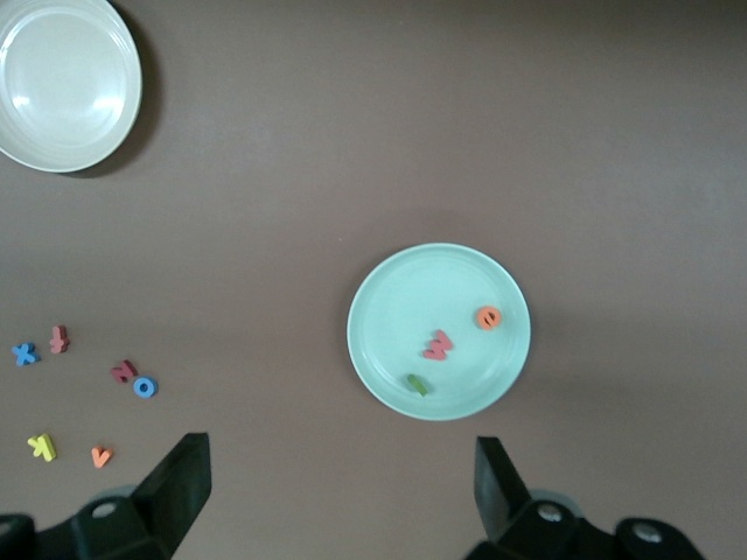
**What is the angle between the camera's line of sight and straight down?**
9°

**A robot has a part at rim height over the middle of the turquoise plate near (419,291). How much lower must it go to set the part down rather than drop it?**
2.0 centimetres

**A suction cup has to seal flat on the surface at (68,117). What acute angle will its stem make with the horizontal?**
89°

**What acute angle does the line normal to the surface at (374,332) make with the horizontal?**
78°

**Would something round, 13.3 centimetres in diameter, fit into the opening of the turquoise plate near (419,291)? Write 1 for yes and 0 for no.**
1

